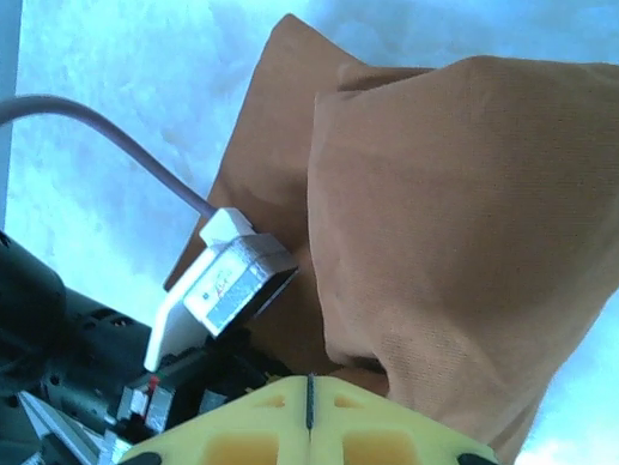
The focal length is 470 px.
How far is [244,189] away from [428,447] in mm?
222

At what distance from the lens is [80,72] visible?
42.9 centimetres

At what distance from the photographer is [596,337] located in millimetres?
193

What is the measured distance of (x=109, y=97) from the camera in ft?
1.32

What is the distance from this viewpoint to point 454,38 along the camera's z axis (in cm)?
22.0

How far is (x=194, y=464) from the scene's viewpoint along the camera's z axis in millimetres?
63

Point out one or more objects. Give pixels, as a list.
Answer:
- long pants (465, 230)

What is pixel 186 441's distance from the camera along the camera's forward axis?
0.07 metres

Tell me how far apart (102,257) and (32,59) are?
0.24 m

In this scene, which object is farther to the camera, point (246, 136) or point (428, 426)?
point (246, 136)

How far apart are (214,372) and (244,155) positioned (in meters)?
0.12

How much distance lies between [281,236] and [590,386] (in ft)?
0.53

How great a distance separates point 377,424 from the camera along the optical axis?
0.07 metres

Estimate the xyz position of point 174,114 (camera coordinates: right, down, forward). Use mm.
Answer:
(-101, -88, 350)

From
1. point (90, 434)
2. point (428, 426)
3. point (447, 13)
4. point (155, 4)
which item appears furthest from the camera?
point (90, 434)

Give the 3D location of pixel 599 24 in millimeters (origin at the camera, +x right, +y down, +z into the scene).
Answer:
(116, -83, 185)

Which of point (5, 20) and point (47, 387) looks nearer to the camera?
point (47, 387)

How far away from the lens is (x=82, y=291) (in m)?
0.45
